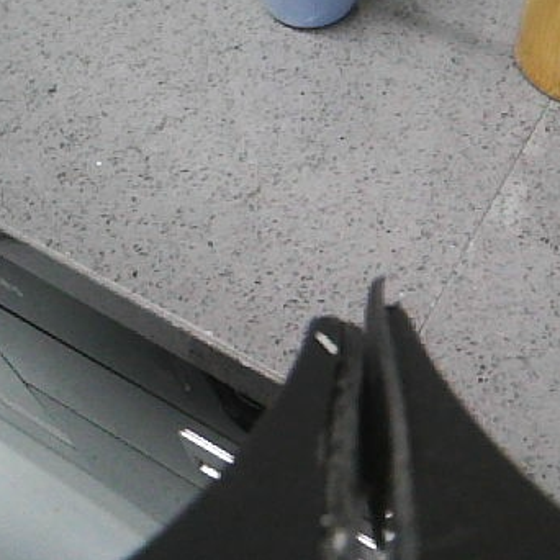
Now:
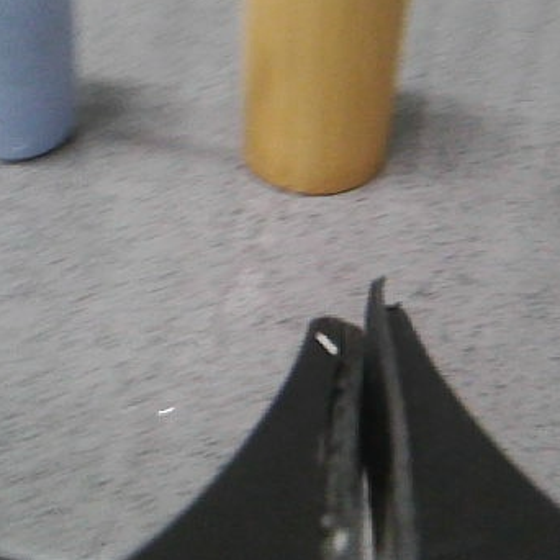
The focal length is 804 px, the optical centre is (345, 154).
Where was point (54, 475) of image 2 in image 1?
hidden
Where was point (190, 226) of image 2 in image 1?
[462, 123]
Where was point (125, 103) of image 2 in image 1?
out of view
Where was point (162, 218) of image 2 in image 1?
[436, 110]
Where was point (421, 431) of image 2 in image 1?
on the gripper
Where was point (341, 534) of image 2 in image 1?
on the gripper
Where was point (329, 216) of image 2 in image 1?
out of view
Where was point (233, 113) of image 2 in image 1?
[511, 2]
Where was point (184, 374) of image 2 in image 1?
[449, 271]
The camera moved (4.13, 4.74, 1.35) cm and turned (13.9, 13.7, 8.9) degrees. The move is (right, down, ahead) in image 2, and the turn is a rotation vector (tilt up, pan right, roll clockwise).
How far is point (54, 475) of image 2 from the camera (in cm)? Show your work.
In image 1: hidden, so can't triangulate
Estimated depth: about 28.5 cm
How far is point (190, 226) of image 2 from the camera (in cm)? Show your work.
In image 1: (462, 123)
Lens distortion: small
Corrected for the turn = (462, 123) rotated by (-13.9, -13.7, -8.9) degrees = (278, 317)
Shift in y = 317 - 226 = 91 px
Pixels from centre = 317 - 154 = 163 px
Depth = (focal length * move down - pixels from centre * move ahead) / shift = (804 * 4.74 - 163 * 1.35) / 91 = (3810.96 - 220.05) / 91 = 3590.91 / 91 = 39.5 cm
